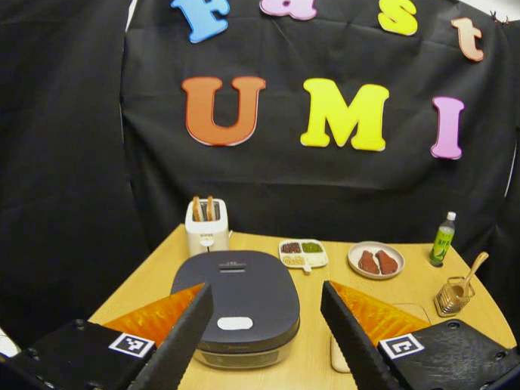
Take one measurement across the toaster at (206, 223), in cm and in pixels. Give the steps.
Physical size ≈ 11.7 cm
Edge pixels: (185, 227), (228, 221)
Size in the image = √((228 − 185)² + (227 − 221)²) = 43 px
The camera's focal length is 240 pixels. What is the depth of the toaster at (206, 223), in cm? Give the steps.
Depth = focal length × physical size ÷ size in the image = 240 × 11.7 ÷ 43 = 65.3 cm
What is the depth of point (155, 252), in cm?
68.0
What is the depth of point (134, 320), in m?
0.08
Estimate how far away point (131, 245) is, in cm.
89.8
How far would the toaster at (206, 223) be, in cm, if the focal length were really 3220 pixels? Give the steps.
Depth = focal length × physical size ÷ size in the image = 3220 × 11.7 ÷ 43 = 876.1 cm
